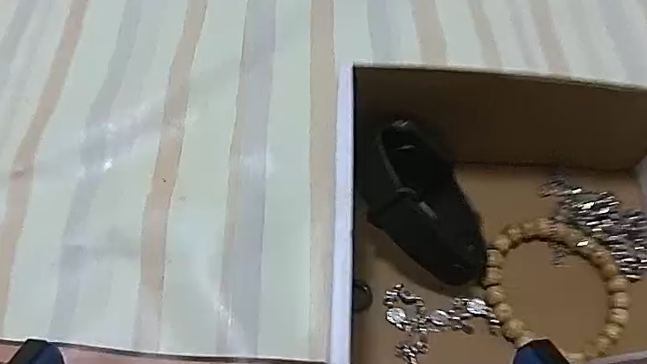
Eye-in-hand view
Operator: If you covered the right half of this photo with your hand, would most of the black wristband at column 424, row 205 still be visible?
Options: no | yes
Robot: no
Operator: If this photo were mirrored left to right, would the black wristband at column 424, row 205 end up on the left half?
Options: no | yes
Robot: yes
